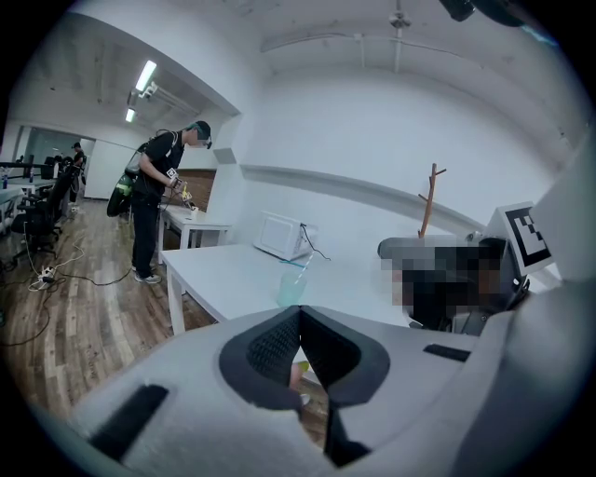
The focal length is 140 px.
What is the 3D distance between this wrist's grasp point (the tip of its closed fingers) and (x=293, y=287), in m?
0.29

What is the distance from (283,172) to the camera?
4.881 feet

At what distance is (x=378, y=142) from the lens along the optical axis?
1.00 metres

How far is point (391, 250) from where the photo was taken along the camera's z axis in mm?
134

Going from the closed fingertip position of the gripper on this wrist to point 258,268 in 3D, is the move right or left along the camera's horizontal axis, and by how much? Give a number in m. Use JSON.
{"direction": "left", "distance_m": 0.193}

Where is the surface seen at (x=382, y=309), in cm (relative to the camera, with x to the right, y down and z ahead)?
(38.0, 32.4, 54.1)

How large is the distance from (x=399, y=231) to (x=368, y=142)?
2.768ft

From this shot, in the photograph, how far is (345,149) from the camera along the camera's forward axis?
1109mm

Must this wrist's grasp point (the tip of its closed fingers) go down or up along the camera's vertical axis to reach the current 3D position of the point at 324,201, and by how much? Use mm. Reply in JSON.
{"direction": "up", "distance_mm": 410}

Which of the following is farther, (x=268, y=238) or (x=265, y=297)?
(x=268, y=238)

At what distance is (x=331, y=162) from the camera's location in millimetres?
1162

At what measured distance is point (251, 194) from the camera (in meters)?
1.66

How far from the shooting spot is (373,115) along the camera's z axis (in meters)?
0.99

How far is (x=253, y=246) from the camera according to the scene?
95.5cm

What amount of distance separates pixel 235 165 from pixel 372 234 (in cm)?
172.4

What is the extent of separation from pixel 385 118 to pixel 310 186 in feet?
3.30

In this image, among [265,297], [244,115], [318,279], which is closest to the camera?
[265,297]

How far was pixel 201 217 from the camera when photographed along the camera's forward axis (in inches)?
55.27

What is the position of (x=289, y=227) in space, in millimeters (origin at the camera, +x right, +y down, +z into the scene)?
(-52, -61, 807)

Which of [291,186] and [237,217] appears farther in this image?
[237,217]

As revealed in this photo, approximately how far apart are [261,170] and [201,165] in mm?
1371

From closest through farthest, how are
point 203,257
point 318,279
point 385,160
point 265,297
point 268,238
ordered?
1. point 265,297
2. point 203,257
3. point 318,279
4. point 268,238
5. point 385,160

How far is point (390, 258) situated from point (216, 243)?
78.17 inches

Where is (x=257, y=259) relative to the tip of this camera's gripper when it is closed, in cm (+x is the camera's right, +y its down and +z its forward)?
(-22.9, 6.2, 63.5)

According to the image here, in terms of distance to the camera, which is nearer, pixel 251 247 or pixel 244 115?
pixel 251 247

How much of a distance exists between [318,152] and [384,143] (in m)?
0.60

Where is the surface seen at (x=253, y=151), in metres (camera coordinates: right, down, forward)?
(-0.527, -1.036, 1.480)
